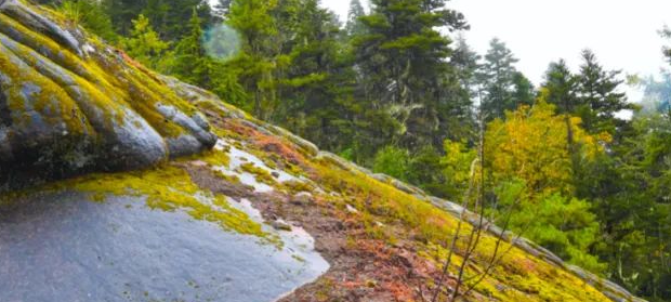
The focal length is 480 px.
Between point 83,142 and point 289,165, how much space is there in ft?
12.5

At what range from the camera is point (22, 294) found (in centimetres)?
318

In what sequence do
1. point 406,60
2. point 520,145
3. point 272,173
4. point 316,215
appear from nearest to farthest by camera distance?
1. point 316,215
2. point 272,173
3. point 520,145
4. point 406,60

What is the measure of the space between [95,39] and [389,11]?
22487 millimetres

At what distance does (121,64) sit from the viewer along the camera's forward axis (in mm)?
7380

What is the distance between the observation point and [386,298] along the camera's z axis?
372cm

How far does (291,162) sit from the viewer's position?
328 inches

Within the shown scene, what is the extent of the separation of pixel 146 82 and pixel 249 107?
16083 mm

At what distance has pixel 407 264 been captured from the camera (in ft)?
15.2

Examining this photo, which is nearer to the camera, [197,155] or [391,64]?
[197,155]

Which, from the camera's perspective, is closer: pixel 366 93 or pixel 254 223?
pixel 254 223

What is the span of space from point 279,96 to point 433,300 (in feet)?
83.3

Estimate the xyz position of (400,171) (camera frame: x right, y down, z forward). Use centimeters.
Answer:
(301, 97, 2277)

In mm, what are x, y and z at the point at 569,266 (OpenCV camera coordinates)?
(4858, 2418, 10272)

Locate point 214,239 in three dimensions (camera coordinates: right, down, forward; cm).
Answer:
(-111, 81, 438)

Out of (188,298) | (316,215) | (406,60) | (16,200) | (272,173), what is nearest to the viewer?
(188,298)

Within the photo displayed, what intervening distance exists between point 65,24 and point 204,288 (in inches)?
231

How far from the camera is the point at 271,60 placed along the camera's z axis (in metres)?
24.0

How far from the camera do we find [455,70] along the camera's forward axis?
30.4m

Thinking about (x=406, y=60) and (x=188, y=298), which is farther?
(x=406, y=60)

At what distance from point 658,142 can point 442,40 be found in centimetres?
1390

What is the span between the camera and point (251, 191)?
235 inches

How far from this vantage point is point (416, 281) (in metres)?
4.27
